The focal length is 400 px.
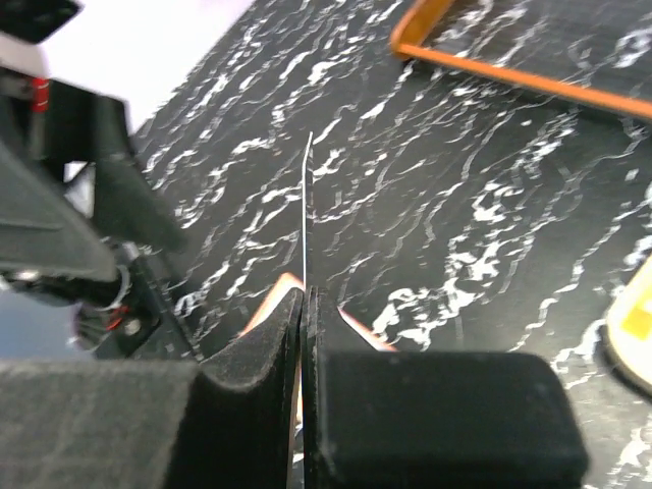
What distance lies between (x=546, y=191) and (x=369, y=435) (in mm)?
380

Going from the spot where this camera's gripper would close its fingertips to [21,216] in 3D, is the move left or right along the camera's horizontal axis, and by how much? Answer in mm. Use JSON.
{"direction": "left", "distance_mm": 143}

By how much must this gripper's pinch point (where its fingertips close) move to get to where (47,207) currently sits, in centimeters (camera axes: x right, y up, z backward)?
(-13.0, 3.7, -4.7)

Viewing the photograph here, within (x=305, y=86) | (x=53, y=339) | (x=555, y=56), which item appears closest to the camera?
(x=555, y=56)

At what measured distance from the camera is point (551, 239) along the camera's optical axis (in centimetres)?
33.6

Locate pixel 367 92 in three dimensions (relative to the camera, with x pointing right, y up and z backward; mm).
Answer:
(50, 192, -492)

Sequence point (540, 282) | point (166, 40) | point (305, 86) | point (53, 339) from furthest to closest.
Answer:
1. point (166, 40)
2. point (53, 339)
3. point (305, 86)
4. point (540, 282)

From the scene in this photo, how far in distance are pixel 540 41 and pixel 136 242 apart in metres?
0.434

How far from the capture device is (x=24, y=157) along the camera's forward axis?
19.6 cm

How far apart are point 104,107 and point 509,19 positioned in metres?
0.422

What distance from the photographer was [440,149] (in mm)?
417

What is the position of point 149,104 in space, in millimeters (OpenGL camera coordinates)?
(-318, 258, -712)

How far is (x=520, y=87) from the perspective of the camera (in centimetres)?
40.2

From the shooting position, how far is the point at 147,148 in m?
0.668

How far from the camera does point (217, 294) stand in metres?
0.477

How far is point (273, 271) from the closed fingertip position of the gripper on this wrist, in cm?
30.8

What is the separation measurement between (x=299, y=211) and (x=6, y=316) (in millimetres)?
569

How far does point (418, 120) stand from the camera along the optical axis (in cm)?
44.3

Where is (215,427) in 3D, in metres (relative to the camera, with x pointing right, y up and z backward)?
(-0.013, -0.021, -0.046)

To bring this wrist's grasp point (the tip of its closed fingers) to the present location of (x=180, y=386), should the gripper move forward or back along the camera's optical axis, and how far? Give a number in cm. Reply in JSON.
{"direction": "back", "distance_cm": 11.2}

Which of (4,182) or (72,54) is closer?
(4,182)

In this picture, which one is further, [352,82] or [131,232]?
[352,82]

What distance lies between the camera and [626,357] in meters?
0.281

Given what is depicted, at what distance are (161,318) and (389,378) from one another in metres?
0.524

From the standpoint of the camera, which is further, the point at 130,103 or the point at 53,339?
the point at 130,103

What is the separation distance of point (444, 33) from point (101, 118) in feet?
1.296

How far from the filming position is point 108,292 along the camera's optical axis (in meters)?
0.514
